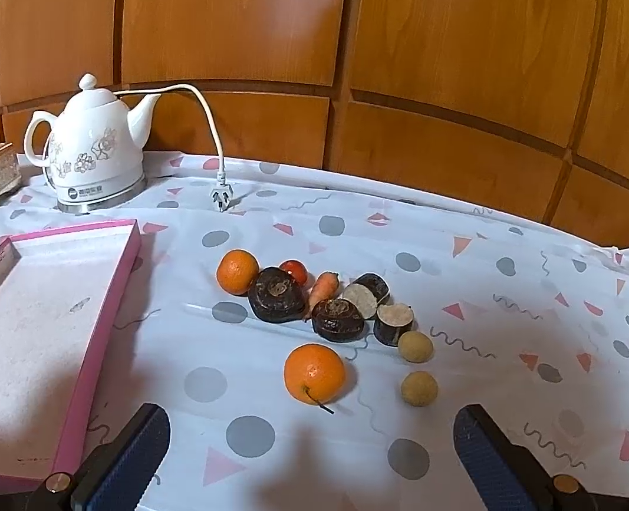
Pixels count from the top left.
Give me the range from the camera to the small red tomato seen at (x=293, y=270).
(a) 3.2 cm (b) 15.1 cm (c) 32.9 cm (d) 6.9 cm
c
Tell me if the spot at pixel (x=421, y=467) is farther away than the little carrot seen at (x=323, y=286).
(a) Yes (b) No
b
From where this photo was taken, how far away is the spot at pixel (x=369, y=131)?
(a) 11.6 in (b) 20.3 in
b
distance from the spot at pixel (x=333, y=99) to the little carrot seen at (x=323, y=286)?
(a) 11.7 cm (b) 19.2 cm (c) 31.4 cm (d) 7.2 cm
c
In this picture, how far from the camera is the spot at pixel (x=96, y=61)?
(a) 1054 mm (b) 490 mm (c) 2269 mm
b
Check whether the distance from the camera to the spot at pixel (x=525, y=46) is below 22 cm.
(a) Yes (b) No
b
